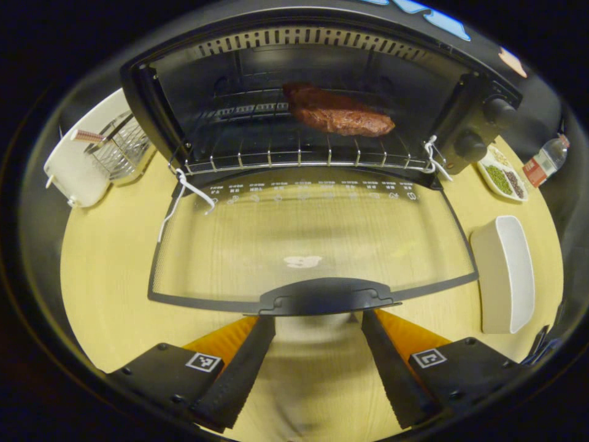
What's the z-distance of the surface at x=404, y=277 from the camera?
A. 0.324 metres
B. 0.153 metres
B
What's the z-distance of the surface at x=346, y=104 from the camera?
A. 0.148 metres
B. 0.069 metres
A
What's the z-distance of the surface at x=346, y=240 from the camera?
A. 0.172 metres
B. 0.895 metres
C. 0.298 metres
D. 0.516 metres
A
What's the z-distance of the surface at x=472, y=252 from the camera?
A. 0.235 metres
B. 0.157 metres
B
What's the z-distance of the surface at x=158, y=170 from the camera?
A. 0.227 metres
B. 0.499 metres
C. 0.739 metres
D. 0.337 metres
A
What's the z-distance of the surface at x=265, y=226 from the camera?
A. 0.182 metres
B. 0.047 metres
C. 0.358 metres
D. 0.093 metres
A
